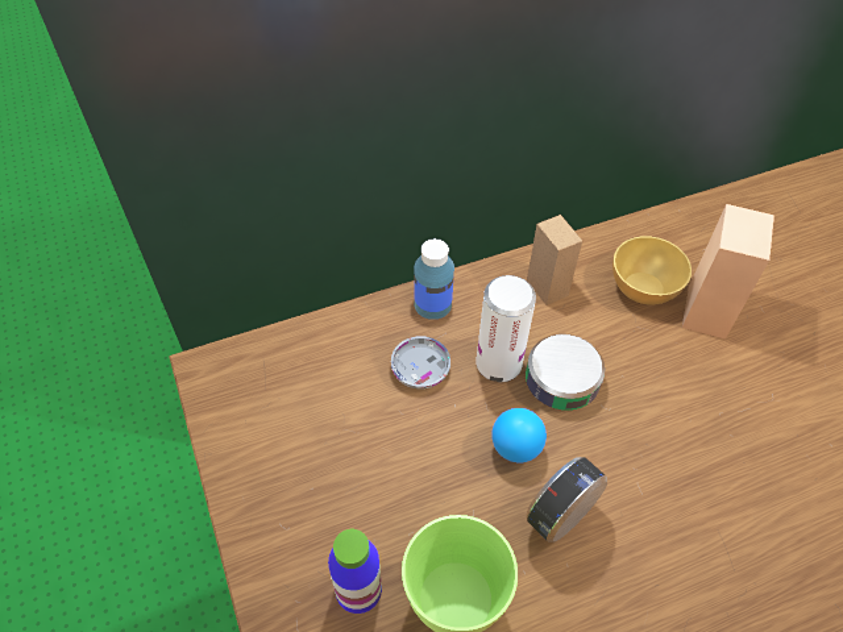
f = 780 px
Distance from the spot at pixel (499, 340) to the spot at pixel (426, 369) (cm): 11.3 cm
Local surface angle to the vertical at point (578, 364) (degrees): 90 deg
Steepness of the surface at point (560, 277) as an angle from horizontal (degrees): 90 deg
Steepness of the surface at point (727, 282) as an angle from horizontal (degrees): 90 deg
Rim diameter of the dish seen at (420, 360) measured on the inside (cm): 6.3 cm
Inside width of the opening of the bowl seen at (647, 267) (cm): 8.8 cm
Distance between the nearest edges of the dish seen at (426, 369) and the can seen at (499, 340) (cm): 3.0 cm
